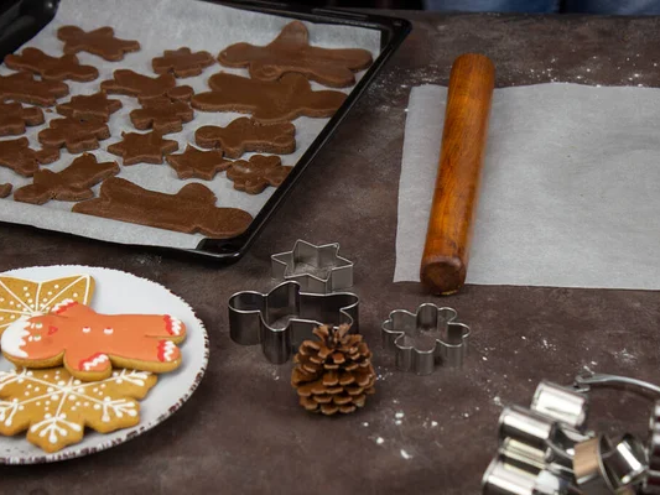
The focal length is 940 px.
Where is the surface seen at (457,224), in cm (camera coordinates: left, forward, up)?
(-15, 113, 3)

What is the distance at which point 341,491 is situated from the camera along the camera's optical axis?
2.78ft

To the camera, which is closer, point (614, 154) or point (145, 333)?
point (145, 333)

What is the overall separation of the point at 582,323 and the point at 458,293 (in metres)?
0.15

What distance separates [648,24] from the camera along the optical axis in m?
1.81

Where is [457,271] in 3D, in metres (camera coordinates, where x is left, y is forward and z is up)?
(-0.15, 1.09, -0.03)

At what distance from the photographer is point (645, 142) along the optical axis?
4.71ft

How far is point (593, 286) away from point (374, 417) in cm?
36

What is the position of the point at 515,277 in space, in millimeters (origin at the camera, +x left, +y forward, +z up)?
(-226, 1143, -37)

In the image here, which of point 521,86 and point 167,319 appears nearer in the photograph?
point 167,319

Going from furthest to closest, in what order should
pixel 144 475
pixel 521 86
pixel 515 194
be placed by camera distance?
1. pixel 521 86
2. pixel 515 194
3. pixel 144 475

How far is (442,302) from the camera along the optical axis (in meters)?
1.11

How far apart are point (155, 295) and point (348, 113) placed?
51 centimetres

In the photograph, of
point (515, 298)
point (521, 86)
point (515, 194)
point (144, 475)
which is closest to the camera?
point (144, 475)

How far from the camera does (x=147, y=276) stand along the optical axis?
3.81 feet

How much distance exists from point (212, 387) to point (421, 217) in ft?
1.40

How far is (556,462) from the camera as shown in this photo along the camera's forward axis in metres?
0.82

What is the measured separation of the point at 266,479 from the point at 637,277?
0.54 meters

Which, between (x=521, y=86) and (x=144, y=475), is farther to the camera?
(x=521, y=86)

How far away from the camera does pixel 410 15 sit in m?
1.87

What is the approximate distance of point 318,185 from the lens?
4.44 feet

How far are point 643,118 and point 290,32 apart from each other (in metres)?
0.64

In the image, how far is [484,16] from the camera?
1854mm
